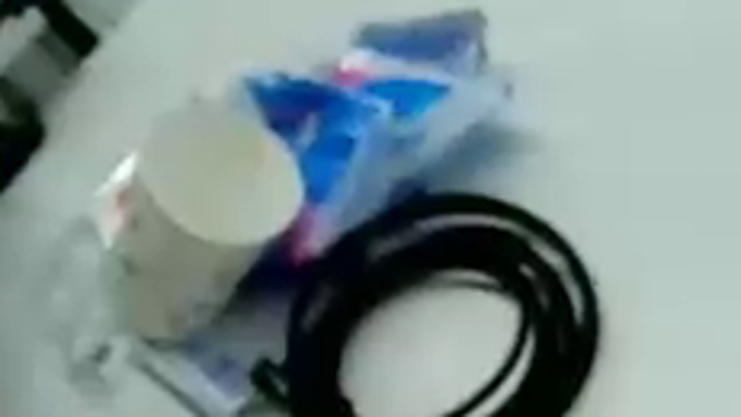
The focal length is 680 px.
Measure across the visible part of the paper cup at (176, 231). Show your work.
Physical span ~ 9.7 cm
Edge pixels: (115, 306), (264, 125)
Span in the image = sqrt((264 - 115)**2 + (306 - 125)**2) = 234 px
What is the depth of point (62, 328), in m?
0.393
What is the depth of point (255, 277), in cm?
30.7
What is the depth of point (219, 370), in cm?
27.3
